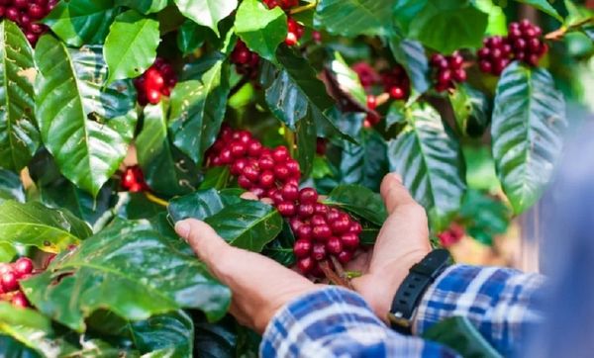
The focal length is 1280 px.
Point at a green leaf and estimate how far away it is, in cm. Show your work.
Pixel: (124, 279)
Endpoints: (21, 283), (225, 287)
Size in pixels = sqrt((225 - 21)**2 + (287 - 283)**2) = 204 px
True size ~ 13.0 cm
Distance from the camera = focal length * true size / size in pixels = 1280 * 13.0 / 204 = 81.6 cm
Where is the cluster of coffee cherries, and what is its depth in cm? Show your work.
Pixel: (288, 198)
Endpoints: (221, 131), (349, 259)
Size in pixels = sqrt((349 - 221)**2 + (259 - 131)**2) = 181 px
True size ~ 14.0 cm
Distance from the camera = focal length * true size / size in pixels = 1280 * 14.0 / 181 = 99.0 cm
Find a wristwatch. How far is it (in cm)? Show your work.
Pixel: (416, 289)
Endpoints: (392, 328), (441, 248)
Size in pixels = sqrt((441 - 392)**2 + (328 - 248)**2) = 94 px
True size ~ 6.6 cm
Distance from the camera = focal length * true size / size in pixels = 1280 * 6.6 / 94 = 89.9 cm
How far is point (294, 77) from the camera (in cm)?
105.2
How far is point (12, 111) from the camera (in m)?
1.04
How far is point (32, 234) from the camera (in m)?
0.95
